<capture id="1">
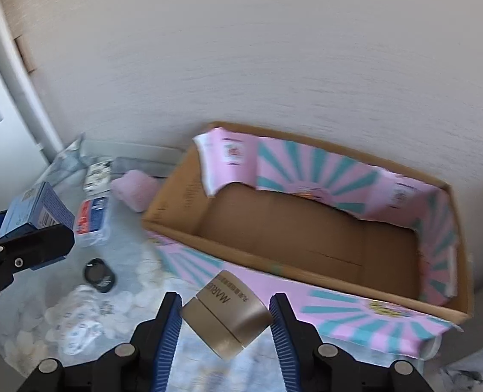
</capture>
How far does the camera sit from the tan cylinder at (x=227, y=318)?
9.8 cm from the camera.

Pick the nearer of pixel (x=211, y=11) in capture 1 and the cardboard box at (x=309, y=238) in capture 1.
Pixel (x=211, y=11) in capture 1, it seems.

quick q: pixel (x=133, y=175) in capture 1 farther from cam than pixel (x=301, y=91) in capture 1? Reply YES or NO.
YES

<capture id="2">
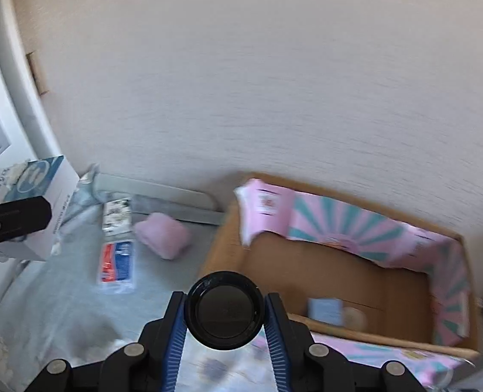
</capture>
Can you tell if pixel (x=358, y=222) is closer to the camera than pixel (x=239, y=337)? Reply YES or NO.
NO

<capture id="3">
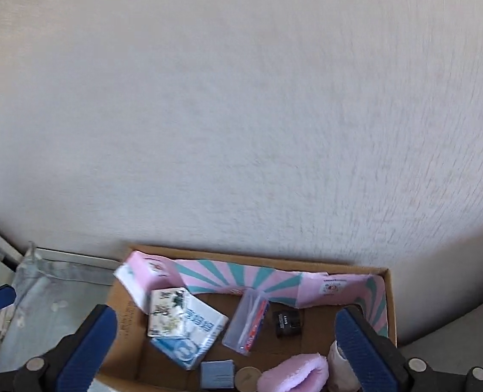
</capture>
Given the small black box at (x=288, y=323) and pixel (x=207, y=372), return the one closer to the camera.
That's pixel (x=207, y=372).

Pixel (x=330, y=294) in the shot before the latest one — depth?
Approximately 30.1 cm.

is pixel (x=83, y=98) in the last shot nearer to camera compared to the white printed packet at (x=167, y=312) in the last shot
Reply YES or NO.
YES

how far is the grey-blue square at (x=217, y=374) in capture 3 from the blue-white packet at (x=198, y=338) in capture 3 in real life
5.3 cm

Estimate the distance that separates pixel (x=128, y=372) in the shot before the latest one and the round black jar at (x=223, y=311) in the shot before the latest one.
approx 5.5 cm

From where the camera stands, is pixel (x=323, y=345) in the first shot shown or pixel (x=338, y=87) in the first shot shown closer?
Pixel (x=323, y=345) in the first shot shown is nearer the lens.

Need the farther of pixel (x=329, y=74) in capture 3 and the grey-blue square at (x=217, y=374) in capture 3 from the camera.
The grey-blue square at (x=217, y=374) in capture 3 is further away.

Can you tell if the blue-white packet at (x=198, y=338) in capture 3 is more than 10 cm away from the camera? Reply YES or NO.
YES

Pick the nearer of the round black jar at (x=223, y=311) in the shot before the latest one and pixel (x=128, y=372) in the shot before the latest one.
Pixel (x=128, y=372) in the shot before the latest one is closest.

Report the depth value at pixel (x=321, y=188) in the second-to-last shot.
30.9 cm or so.

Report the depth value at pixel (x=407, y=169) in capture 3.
The camera is 18.2 cm from pixel (x=407, y=169) in capture 3.

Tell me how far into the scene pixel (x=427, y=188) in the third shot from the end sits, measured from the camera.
That's 26.1 cm.

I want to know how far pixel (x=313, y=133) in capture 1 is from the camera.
It's about 30.2 cm away.

